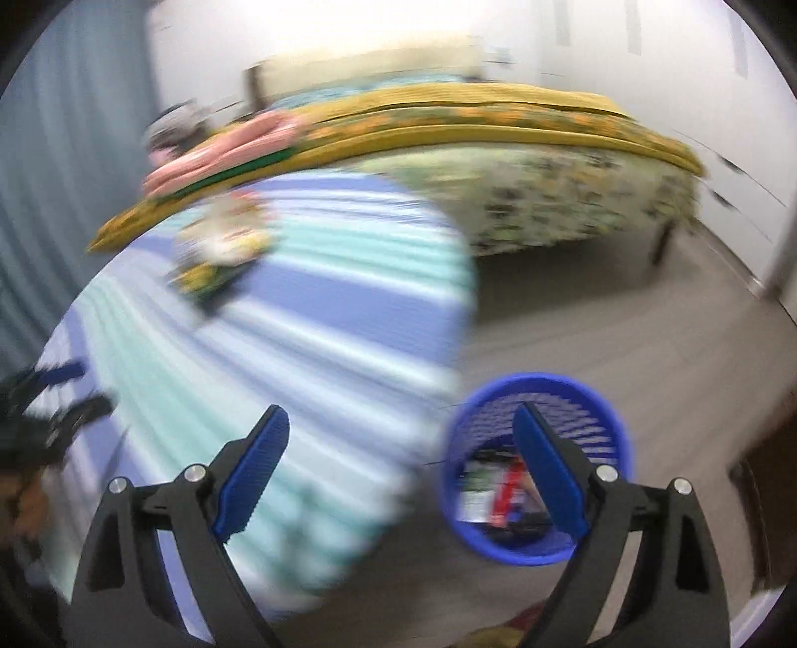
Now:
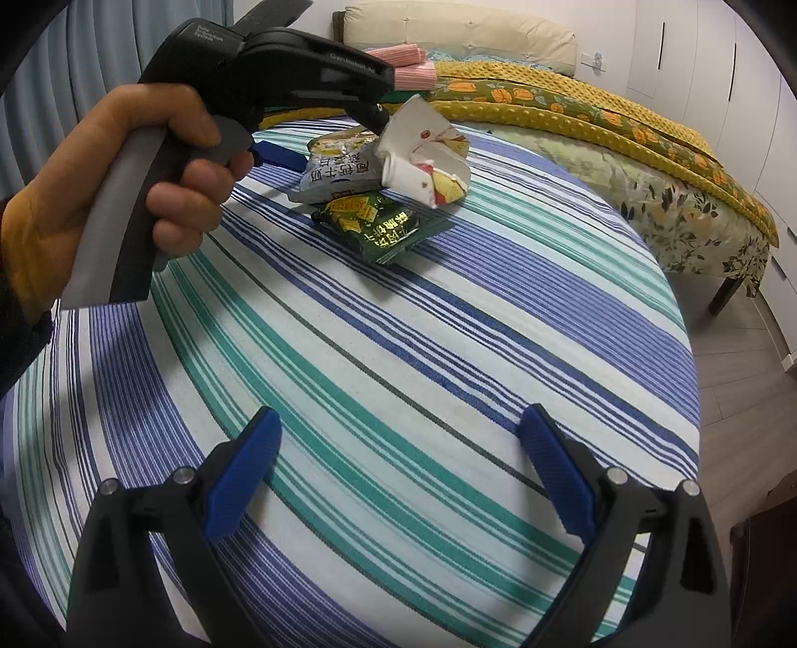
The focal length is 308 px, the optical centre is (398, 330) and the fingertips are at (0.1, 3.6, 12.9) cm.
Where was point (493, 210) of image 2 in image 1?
[297, 243]
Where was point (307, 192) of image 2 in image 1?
[174, 271]
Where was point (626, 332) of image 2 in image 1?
[363, 305]
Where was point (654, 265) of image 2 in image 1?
[437, 239]
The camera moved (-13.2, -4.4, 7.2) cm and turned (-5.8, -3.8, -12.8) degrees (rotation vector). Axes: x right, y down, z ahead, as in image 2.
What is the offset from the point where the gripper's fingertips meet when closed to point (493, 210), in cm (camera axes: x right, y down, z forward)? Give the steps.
In image 1: (297, 243)
Lens distortion: too large to triangulate
Depth ~ 20.8 cm
Right of the camera ~ 7.1 cm
Down from the camera ~ -8.9 cm
From the fingertips = (right, down, depth) - fingertips = (7.1, -8.9, 20.8) - (0.1, 3.6, 12.9) = (7.0, -12.5, 7.9) cm
Between the fingers? no
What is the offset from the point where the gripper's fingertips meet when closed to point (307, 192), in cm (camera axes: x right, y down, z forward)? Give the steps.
In image 1: (174, 271)
Lens distortion: too large to triangulate
Depth ~ 19.7 cm
Right of the camera ~ -6.5 cm
Down from the camera ~ -9.9 cm
From the fingertips = (right, down, depth) - fingertips = (-6.5, -9.9, 19.7) - (0.1, 3.6, 12.9) = (-6.6, -13.5, 6.8) cm
Between the fingers? no
